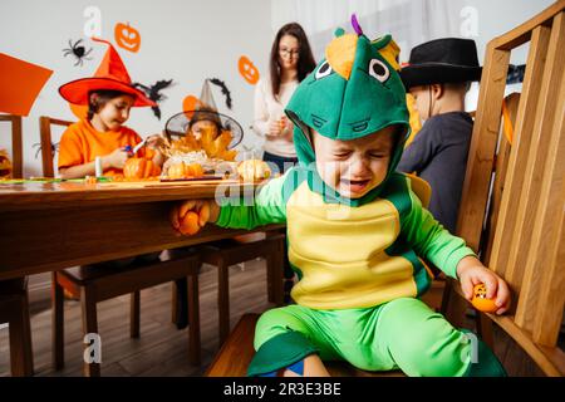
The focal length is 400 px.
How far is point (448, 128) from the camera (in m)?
1.302
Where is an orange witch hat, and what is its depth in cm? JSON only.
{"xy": [104, 81], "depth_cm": 162.1}
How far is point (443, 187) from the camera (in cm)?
129.6
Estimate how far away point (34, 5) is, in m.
2.098
